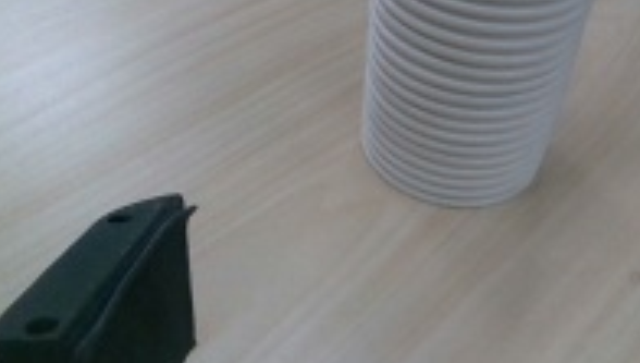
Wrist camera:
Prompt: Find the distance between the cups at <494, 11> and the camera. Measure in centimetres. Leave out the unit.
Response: 20.2

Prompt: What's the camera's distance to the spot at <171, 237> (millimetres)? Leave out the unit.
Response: 94

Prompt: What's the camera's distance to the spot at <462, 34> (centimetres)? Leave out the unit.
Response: 21.0

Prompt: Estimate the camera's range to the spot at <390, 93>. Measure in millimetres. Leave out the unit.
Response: 243

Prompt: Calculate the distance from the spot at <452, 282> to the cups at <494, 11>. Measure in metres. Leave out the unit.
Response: 0.091

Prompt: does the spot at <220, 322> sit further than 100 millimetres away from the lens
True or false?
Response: true

